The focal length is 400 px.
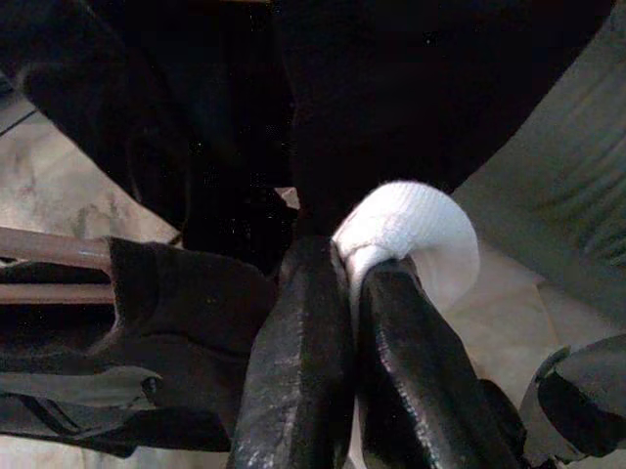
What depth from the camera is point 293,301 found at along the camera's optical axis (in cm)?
6.6

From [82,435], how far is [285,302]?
438 millimetres

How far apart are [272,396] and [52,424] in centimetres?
41.5

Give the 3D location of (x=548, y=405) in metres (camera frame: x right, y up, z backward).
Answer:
(0.242, -0.182, -0.424)

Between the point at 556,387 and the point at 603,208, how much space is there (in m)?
0.210

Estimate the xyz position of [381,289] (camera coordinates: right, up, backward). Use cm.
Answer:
(1.1, -1.0, -6.9)

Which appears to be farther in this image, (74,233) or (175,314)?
(74,233)

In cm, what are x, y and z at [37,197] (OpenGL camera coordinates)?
(-65.0, 8.3, -91.9)

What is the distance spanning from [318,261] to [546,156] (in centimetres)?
48.9

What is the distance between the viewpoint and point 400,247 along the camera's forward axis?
0.260 feet

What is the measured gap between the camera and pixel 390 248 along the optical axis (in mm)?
78

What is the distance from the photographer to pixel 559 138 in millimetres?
457

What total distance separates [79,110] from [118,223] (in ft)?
2.231

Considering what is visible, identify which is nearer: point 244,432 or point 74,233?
point 244,432

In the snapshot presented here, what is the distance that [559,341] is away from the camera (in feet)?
2.396

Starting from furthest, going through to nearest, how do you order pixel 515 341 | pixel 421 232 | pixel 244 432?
pixel 515 341 → pixel 421 232 → pixel 244 432

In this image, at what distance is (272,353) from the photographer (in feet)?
0.199

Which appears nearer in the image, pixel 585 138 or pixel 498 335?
pixel 585 138

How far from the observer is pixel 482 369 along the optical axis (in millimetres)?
715

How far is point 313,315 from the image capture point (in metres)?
0.064

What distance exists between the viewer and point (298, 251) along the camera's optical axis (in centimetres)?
7.8

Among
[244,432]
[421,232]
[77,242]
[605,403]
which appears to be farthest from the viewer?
[605,403]
